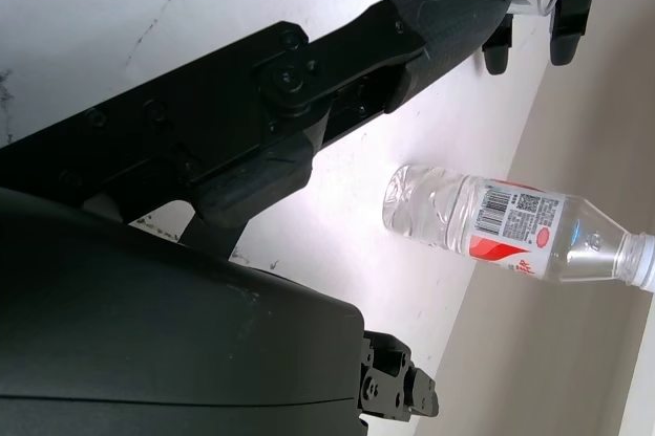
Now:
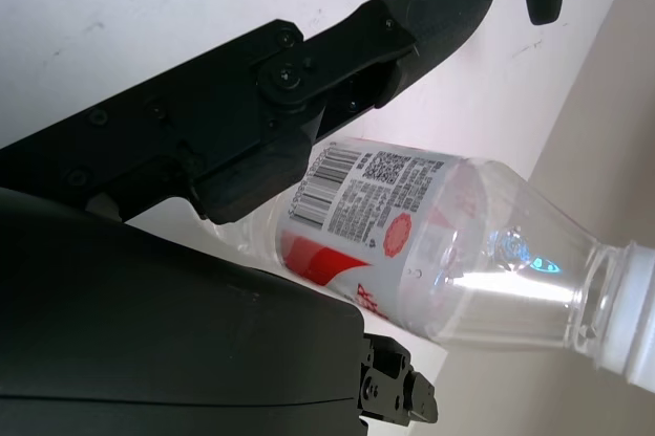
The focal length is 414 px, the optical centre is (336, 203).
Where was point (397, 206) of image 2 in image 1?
[540, 224]
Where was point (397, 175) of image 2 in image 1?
[536, 208]
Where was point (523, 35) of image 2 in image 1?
[526, 33]
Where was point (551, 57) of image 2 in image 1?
[541, 39]
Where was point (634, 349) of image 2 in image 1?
[647, 278]
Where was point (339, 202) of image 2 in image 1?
[507, 222]
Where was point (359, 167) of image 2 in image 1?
[513, 202]
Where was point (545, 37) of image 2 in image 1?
[539, 27]
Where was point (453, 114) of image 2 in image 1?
[486, 111]
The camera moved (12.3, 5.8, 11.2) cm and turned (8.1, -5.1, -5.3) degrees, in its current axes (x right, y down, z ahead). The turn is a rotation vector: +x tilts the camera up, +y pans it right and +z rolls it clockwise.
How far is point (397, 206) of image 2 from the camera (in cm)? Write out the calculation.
Same point in image 1: (540, 224)
Lens distortion: small
Without the rotation = (540, 224) rotated by (-8.1, 5.1, 5.3) degrees = (587, 308)
Shift in x = 587 - 397 = 190 px
Pixels from centre = 587 - 336 = 251 px
Depth = (focal length * move right - pixels from centre * move ahead) / shift = (414 * 12.3 - 251 * 11.2) / 190 = (5092.2 - 2811.2) / 190 = 2281 / 190 = 12.0 cm
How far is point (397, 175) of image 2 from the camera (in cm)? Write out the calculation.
Same point in image 1: (536, 208)
Lens distortion: small
Without the rotation = (536, 208) rotated by (-8.1, 5.1, 5.3) degrees = (583, 290)
Shift in x = 583 - 397 = 186 px
Pixels from centre = 583 - 336 = 247 px
Depth = (focal length * move right - pixels from centre * move ahead) / shift = (414 * 12.3 - 247 * 11.2) / 186 = (5092.2 - 2766.4) / 186 = 2325.8 / 186 = 12.5 cm
